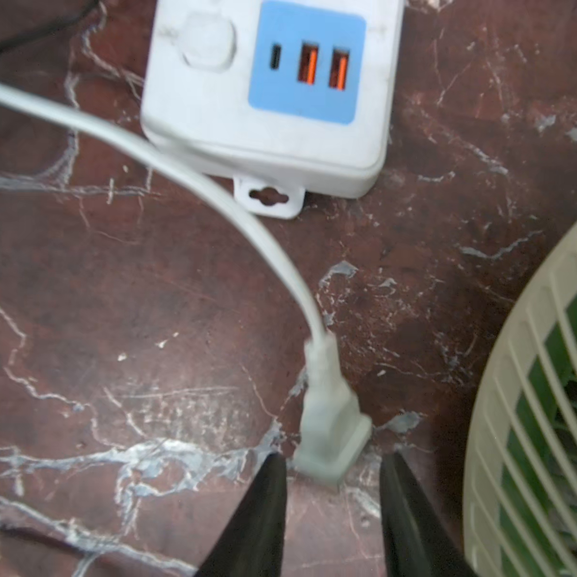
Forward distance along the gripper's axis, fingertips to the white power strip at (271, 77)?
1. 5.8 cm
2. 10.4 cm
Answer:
1
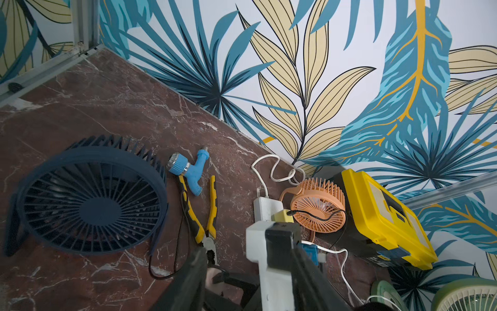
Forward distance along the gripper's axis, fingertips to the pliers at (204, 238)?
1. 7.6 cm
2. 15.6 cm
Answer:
2
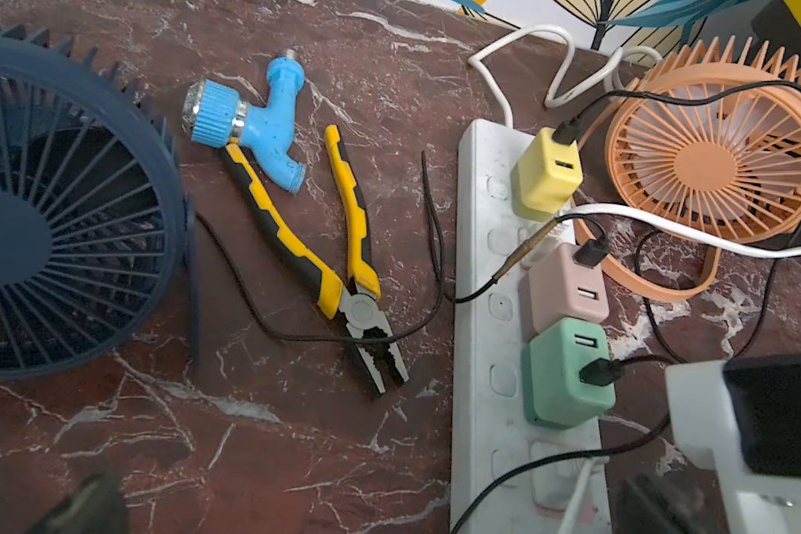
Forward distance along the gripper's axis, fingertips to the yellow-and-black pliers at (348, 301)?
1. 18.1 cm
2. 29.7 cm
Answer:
1
